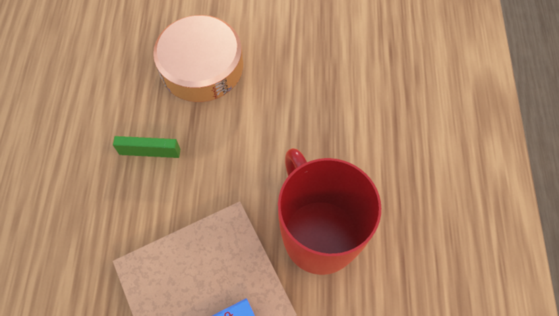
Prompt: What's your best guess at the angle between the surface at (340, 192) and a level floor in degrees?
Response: 86°

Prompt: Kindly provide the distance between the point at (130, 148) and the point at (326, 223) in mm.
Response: 191 millimetres

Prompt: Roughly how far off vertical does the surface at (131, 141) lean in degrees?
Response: 90°

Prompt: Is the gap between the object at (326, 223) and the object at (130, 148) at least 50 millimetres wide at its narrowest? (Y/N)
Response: Y

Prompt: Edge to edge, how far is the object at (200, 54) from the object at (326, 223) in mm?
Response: 106 millimetres

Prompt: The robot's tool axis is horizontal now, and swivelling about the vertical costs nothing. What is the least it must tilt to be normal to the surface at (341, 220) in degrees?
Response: 90°

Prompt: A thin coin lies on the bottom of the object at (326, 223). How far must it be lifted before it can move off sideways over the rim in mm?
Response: 83 millimetres

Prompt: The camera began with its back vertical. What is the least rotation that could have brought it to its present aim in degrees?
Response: 66°

